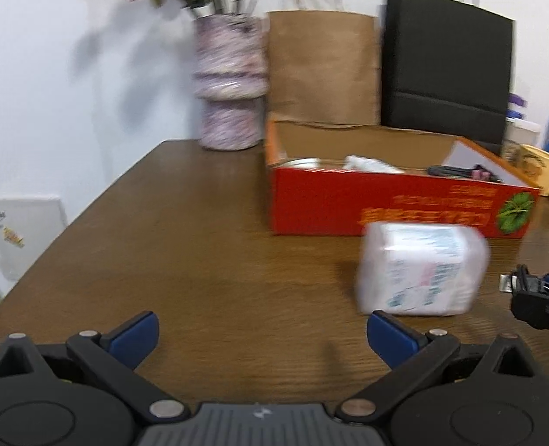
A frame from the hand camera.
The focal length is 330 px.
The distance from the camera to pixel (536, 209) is 16.7 inches.
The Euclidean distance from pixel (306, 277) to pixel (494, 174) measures 13.4 inches.
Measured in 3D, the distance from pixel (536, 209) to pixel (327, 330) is 18.6 inches.
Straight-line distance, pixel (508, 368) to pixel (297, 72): 22.8 inches.
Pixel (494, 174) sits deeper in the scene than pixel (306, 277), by 5.0 inches.
